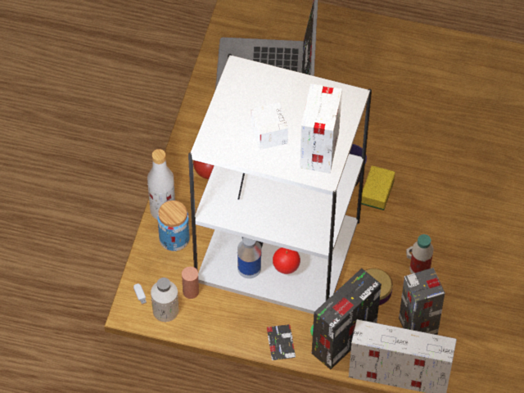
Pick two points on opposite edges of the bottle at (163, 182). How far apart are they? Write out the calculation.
Actual span ~ 5.6 cm
Endpoints: (148, 184), (173, 182)
Span in the image = sqrt((173 - 148)**2 + (184 - 182)**2) = 25 px
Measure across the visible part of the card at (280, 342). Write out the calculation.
Actual span ~ 5.4 cm
Endpoints: (269, 344), (292, 340)
Span in the image = sqrt((292 - 269)**2 + (344 - 340)**2) = 23 px
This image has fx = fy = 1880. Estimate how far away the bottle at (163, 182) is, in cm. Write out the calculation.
Distance from the camera = focal length * actual span / span in the image = 1880 * 5.6 / 25 = 421.1 cm
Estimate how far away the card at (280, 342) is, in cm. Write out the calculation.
Distance from the camera = focal length * actual span / span in the image = 1880 * 5.4 / 23 = 441.4 cm
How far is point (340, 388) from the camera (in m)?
5.051
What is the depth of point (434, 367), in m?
4.075
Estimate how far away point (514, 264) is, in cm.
436.3
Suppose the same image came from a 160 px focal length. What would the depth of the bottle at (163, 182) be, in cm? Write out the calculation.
Distance from the camera = focal length * actual span / span in the image = 160 * 5.6 / 25 = 35.8 cm
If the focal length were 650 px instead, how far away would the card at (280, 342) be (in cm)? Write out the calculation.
Distance from the camera = focal length * actual span / span in the image = 650 * 5.4 / 23 = 152.6 cm
